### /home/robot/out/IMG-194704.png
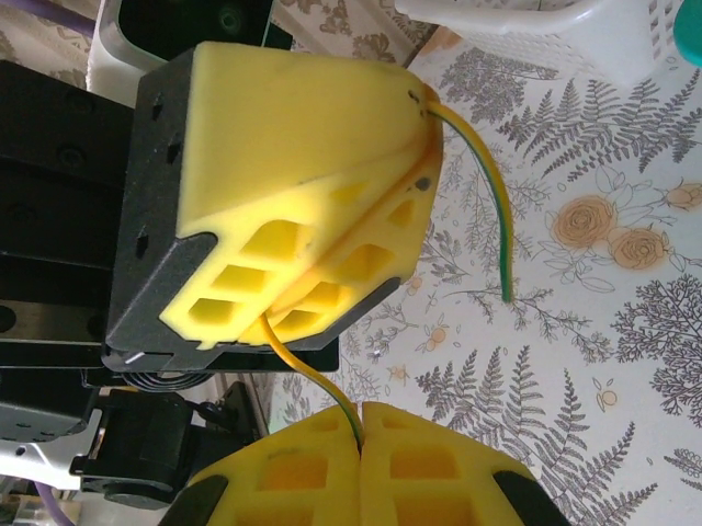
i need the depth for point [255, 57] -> 0.065 metres
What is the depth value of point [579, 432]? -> 0.232 metres
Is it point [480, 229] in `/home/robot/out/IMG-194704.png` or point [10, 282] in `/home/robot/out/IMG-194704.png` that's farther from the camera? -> point [480, 229] in `/home/robot/out/IMG-194704.png`
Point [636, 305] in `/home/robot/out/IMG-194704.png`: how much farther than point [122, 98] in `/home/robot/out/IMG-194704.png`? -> 0.113 metres
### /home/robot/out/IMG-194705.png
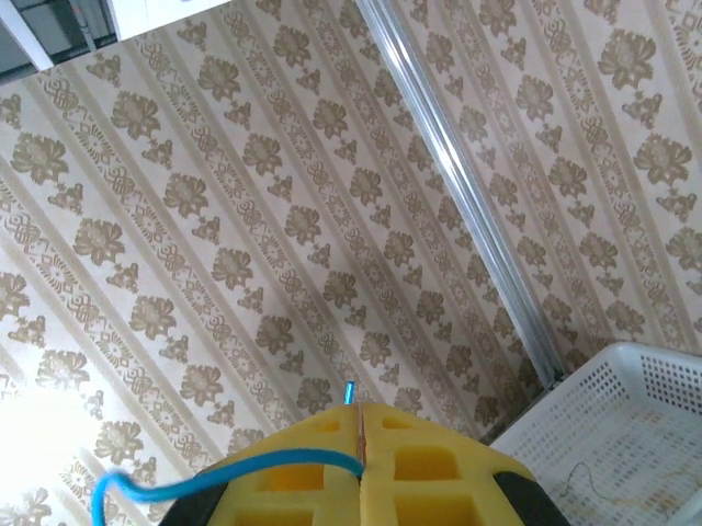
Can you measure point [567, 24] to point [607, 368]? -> 0.562 metres
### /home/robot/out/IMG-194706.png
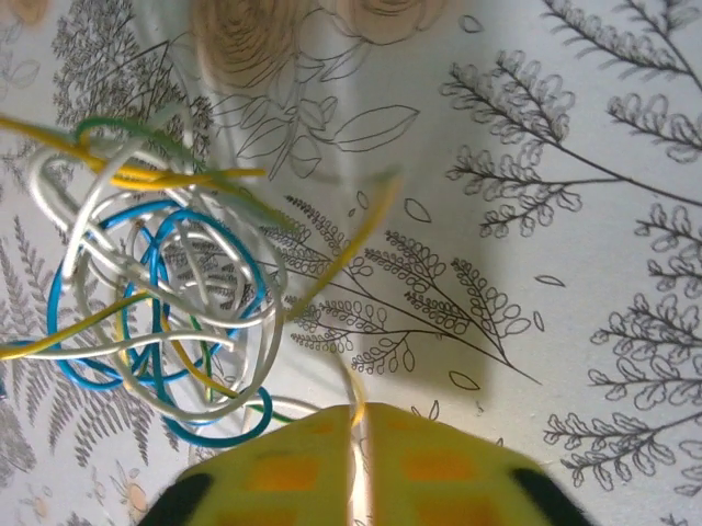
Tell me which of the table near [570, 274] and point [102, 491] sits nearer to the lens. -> the table near [570, 274]
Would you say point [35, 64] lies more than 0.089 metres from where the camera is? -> yes
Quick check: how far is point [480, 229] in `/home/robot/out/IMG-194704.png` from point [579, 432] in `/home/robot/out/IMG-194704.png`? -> 0.167 metres
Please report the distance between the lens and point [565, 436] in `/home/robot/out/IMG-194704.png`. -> 0.236 metres
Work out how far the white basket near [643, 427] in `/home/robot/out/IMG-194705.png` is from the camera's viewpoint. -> 0.702 metres
